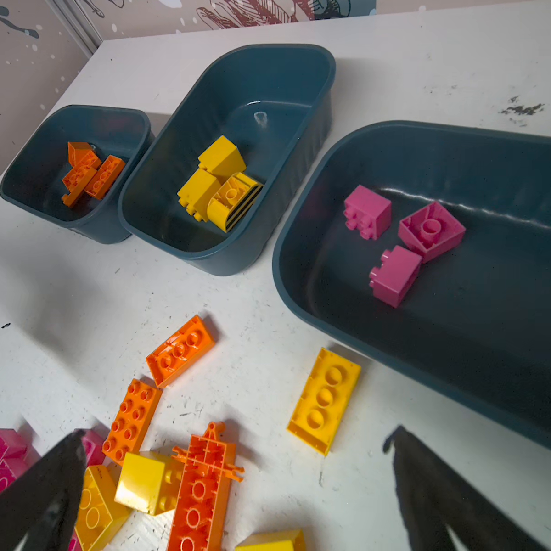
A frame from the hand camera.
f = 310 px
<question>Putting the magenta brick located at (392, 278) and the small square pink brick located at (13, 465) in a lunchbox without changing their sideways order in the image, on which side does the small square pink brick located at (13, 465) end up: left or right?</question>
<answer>left</answer>
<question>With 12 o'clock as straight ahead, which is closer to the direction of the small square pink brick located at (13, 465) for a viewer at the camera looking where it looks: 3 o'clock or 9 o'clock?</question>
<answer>9 o'clock</answer>
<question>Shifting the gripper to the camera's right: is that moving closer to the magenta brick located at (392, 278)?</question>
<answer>yes</answer>
